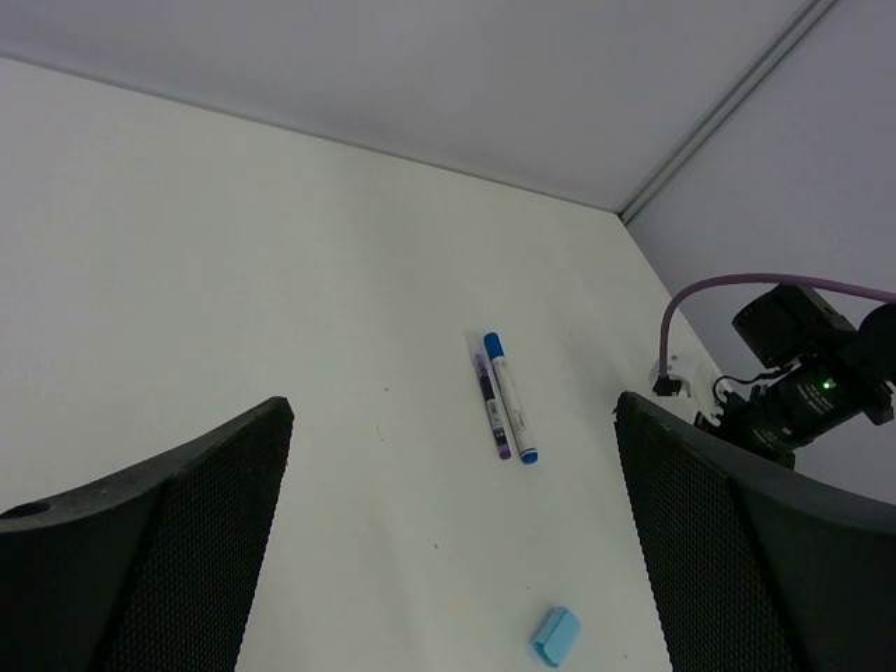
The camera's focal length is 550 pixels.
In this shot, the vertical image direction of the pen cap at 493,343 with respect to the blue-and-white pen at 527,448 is up.
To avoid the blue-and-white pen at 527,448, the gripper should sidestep left.
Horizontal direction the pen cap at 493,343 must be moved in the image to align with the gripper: left.
